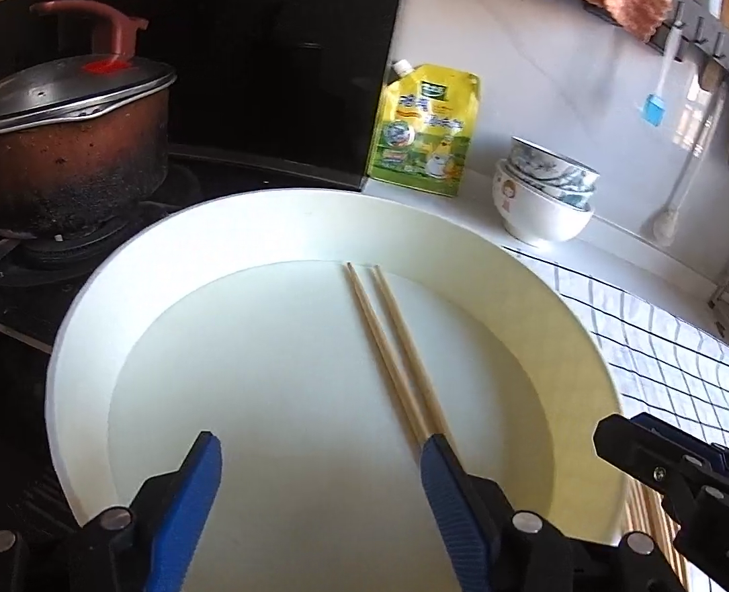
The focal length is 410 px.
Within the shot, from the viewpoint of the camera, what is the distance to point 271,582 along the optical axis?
0.450 ft

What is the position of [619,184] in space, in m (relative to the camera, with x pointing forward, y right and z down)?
(0.520, 0.386, -0.175)

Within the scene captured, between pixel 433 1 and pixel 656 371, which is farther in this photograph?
pixel 433 1

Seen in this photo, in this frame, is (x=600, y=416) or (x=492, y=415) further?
(x=492, y=415)

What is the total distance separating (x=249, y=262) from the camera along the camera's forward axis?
0.290m

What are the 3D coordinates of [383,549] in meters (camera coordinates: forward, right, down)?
(0.160, 0.011, 0.113)

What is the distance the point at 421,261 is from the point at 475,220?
0.763 ft

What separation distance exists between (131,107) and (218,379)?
0.188 metres

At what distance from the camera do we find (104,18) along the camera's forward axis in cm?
22.7

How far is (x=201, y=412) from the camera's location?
0.194 metres

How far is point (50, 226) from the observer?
0.720ft

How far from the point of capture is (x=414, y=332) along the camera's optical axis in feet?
0.913

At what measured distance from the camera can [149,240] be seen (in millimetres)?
213

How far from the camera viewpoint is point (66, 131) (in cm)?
18.9

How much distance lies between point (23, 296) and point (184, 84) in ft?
1.179

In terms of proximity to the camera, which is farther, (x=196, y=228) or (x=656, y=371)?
(x=656, y=371)

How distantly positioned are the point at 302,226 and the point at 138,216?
12.8cm

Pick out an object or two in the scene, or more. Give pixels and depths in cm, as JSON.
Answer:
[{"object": "wide cream basin", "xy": [87, 322], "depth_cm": 16.4}, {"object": "yellow refill pouch", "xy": [424, 130], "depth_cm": 51.4}, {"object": "dark lidded pot", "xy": [60, 153], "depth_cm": 19.5}]
